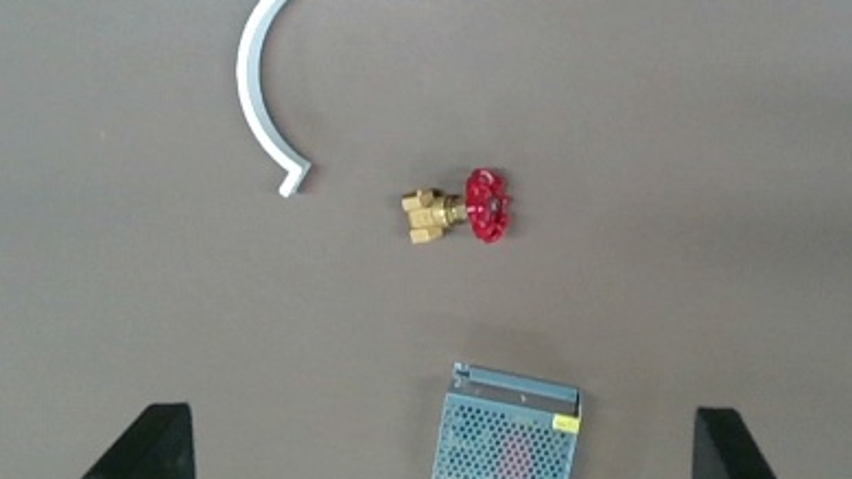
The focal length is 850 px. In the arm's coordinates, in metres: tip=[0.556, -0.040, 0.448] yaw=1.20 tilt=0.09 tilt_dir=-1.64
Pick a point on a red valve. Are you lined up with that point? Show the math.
Red valve: at (486, 191)
Where the gripper would land: (539, 146)
Error right in the image ≈ -0.036 m
Error up in the image ≈ -0.027 m
Image right, in the arm's axes = (cos(yaw), sin(yaw)) = (cos(1.20), sin(1.20)) = (0.362, 0.932)
Image up, in the arm's axes = (-sin(yaw), cos(yaw)) = (-0.932, 0.362)
Move = error right * image right + error up * image up = -0.036 * (0.362, 0.932) + (-0.027) * (-0.932, 0.362) = (0.012, -0.043) m
New position = tip + move = (0.556, -0.040) + (0.012, -0.043) = (0.568, -0.083) m
Length of the move = sqrt(0.012^2 + (-0.043)^2) = 0.045 m
Lined up (within 0.02 m)? 0.045 >= 0.02, so no
